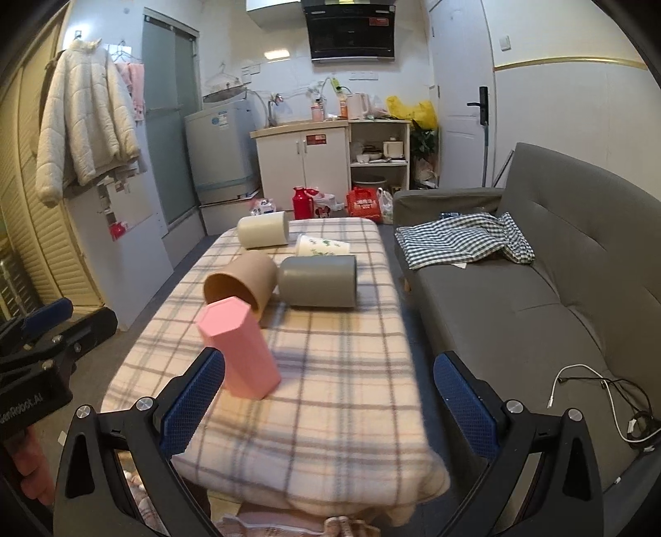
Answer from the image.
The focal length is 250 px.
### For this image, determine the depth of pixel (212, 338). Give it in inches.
About 7.6 in.

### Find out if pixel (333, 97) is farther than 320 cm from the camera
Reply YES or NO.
NO.

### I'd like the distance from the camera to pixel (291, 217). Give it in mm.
About 2060 mm.

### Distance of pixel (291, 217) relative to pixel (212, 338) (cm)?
About 196.0 cm.

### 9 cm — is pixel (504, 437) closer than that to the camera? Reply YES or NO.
YES.

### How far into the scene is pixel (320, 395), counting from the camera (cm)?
About 24.1 cm.

